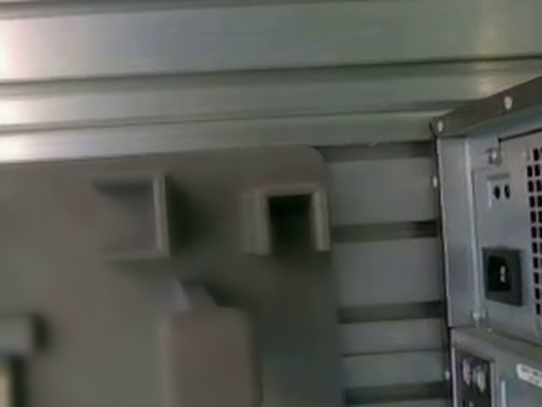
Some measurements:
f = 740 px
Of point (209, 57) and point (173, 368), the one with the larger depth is point (209, 57).
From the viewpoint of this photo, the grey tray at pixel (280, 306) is 36.1cm away.
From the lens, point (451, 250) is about 37.0cm away.
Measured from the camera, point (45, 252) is 34.5cm away.
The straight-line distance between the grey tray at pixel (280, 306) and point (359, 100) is 10.9cm.
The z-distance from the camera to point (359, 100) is 37.6cm.
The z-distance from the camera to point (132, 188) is 33.9cm.
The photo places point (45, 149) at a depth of 35.3cm.
